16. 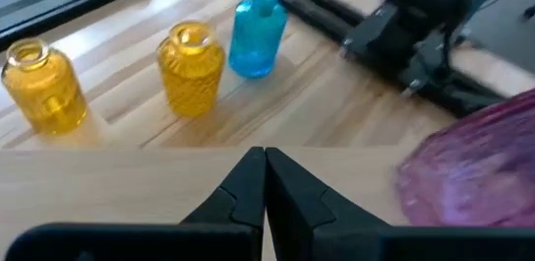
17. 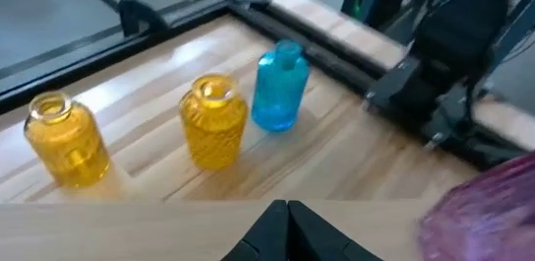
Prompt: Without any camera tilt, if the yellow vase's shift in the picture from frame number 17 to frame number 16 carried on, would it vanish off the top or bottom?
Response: Top

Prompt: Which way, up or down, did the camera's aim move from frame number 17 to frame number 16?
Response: Down

